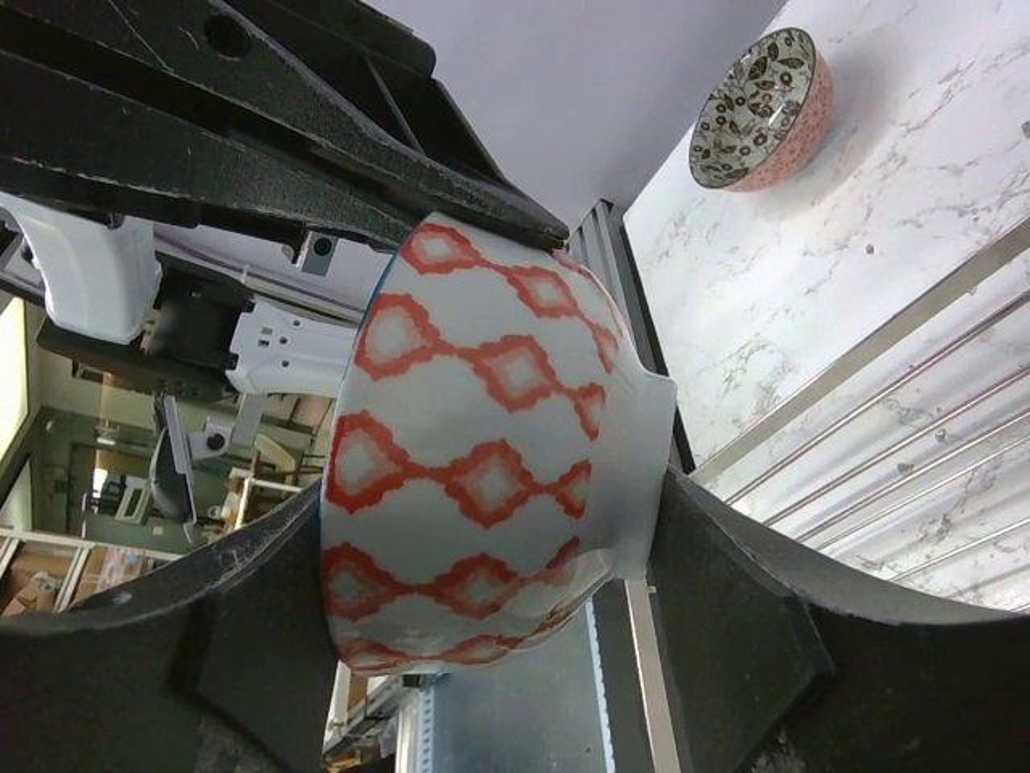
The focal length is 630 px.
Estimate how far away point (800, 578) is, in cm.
7.9
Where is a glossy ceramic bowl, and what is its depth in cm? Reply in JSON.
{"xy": [502, 435], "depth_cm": 11.4}
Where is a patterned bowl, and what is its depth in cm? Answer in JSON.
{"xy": [760, 128], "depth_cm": 49.7}
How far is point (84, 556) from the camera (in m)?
3.233
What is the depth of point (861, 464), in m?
0.356
